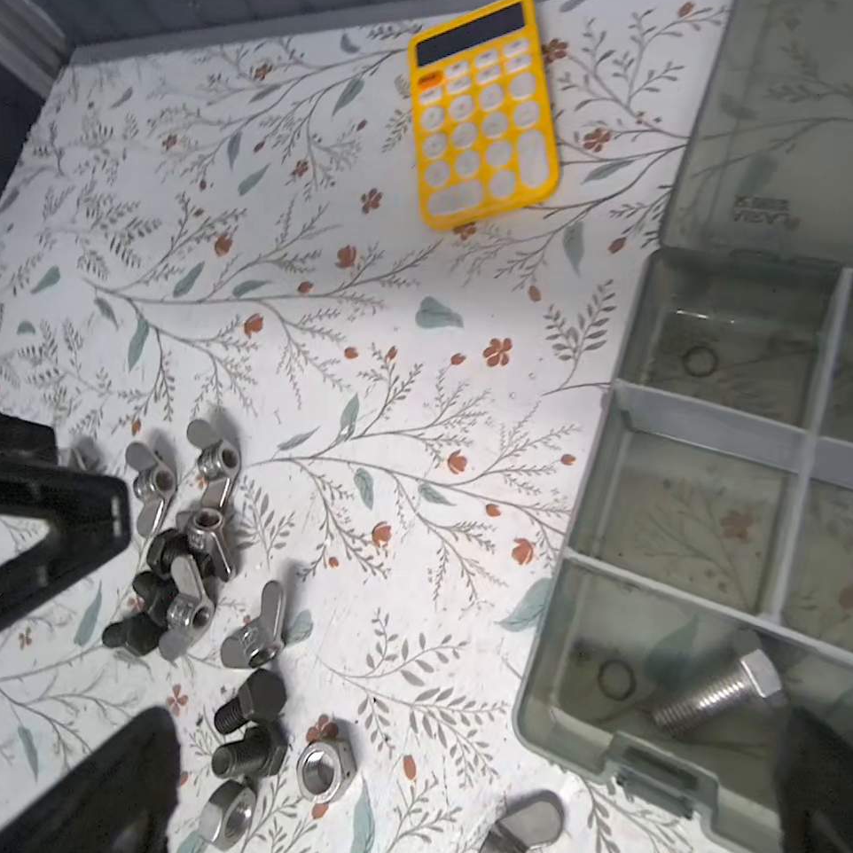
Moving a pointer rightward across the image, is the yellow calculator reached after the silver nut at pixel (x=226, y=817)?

yes

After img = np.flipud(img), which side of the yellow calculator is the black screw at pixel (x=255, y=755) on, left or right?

left

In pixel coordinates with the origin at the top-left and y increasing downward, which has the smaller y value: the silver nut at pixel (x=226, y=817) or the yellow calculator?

the yellow calculator

